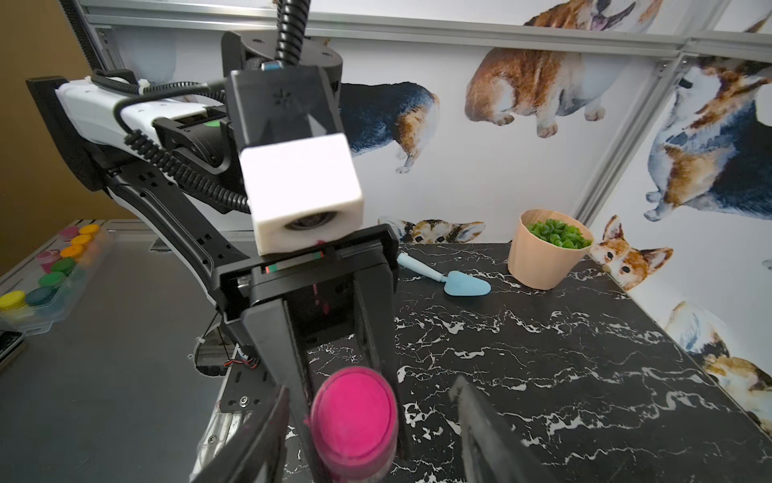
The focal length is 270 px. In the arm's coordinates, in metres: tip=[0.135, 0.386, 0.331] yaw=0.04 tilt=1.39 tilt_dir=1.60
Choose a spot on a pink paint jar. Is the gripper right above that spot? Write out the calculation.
Pink paint jar: pixel (352, 421)
Where the gripper would land: (376, 401)
Error right in the picture ≈ -0.007 m
Error up in the picture ≈ -0.006 m
Picture right, in the arm's axes = (cos(yaw), sin(yaw)) = (cos(0.04), sin(0.04)) = (0.999, 0.040)
Picture up, in the arm's axes = (-sin(yaw), cos(yaw)) = (-0.040, 0.999)
Move = error right × picture right + error up × picture up = -0.007 × (0.999, 0.040) + (-0.006) × (-0.040, 0.999) = (-0.007, -0.006) m
New position = tip + move = (0.135, 0.386) + (-0.007, -0.006) = (0.128, 0.380) m
Distance to move = √((-0.007)² + (-0.006)²) = 0.009 m
Lined up (within 0.02 m)? 0.009 < 0.02, so yes
